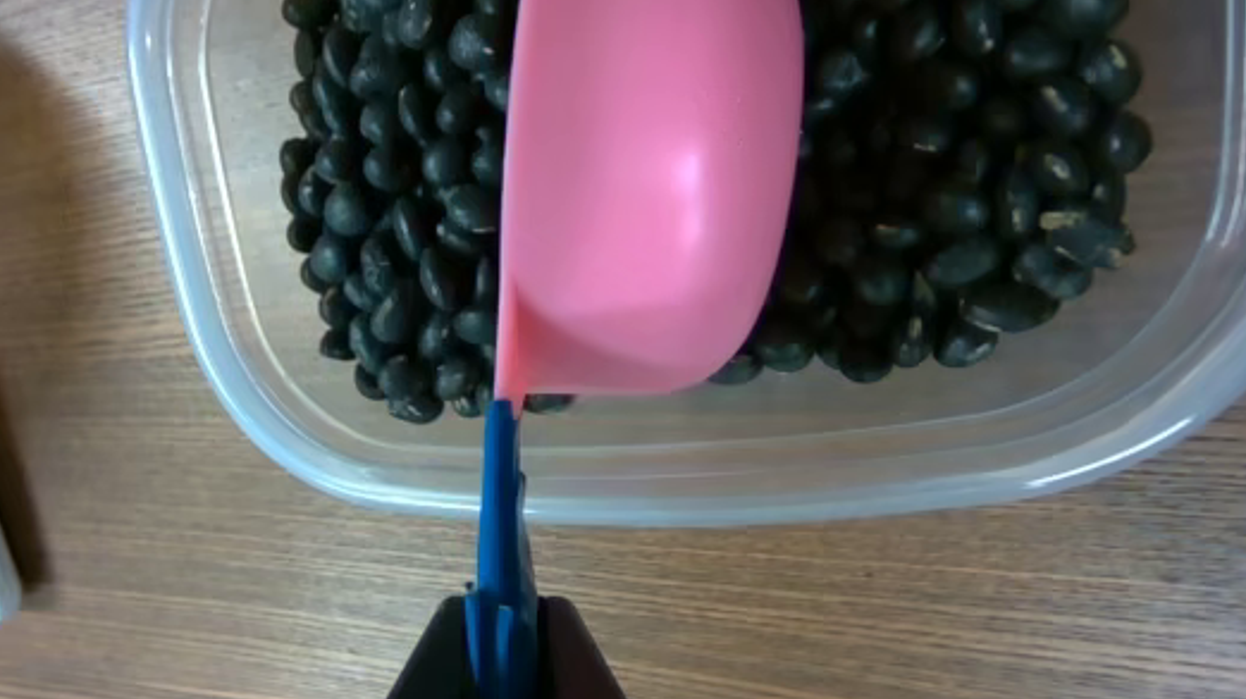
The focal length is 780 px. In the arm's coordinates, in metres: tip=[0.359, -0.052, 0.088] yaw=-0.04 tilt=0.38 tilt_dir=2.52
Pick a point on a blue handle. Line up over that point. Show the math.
Blue handle: at (504, 599)
Going straight down, the gripper lands at: (643, 406)
Error right in the image ≈ 0.003 m
Error up in the image ≈ 0.013 m (measured parallel to the ground, though from here the point appears below the landing spot)
Image right, in the arm's axes = (cos(yaw), sin(yaw)) = (cos(-0.04), sin(-0.04)) = (0.999, -0.040)
Image up, in the arm's axes = (-sin(yaw), cos(yaw)) = (0.040, 0.999)
Move = error right * image right + error up * image up = 0.003 * (0.999, -0.040) + 0.013 * (0.040, 0.999) = (0.004, 0.013) m
Target = tip + move = (0.359, -0.052) + (0.004, 0.013) = (0.363, -0.039) m
Distance to move = sqrt(0.004^2 + 0.013^2) = 0.014 m
Already lined up (within 0.02 m)? 0.014 < 0.02, so yes
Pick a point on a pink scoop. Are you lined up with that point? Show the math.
Pink scoop: at (657, 56)
Going straight down, the gripper lands at: (643, 406)
Error right in the image ≈ 0.011 m
Error up in the image ≈ 0.071 m
Image right, in the arm's axes = (cos(yaw), sin(yaw)) = (cos(-0.04), sin(-0.04)) = (0.999, -0.040)
Image up, in the arm's axes = (-sin(yaw), cos(yaw)) = (0.040, 0.999)
Move = error right * image right + error up * image up = 0.011 * (0.999, -0.040) + 0.071 * (0.040, 0.999) = (0.014, 0.070) m
Target = tip + move = (0.359, -0.052) + (0.014, 0.070) = (0.373, 0.018) m
Distance to move = sqrt(0.014^2 + 0.070^2) = 0.071 m
Lined up (within 0.02 m)? 0.071 >= 0.02, so no
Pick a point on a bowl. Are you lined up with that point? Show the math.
Bowl: at (800, 447)
Going straight down, the gripper lands at: (643, 406)
Error right in the image ≈ 0.036 m
Error up in the image ≈ -0.006 m
Image right, in the arm's axes = (cos(yaw), sin(yaw)) = (cos(-0.04), sin(-0.04)) = (0.999, -0.040)
Image up, in the arm's axes = (-sin(yaw), cos(yaw)) = (0.040, 0.999)
Move = error right * image right + error up * image up = 0.036 * (0.999, -0.040) + (-0.006) * (0.040, 0.999) = (0.036, -0.007) m
Target = tip + move = (0.359, -0.052) + (0.036, -0.007) = (0.395, -0.059) m
Distance to move = sqrt(0.036^2 + (-0.007)^2) = 0.037 m
Lined up (within 0.02 m)? 0.037 >= 0.02, so no
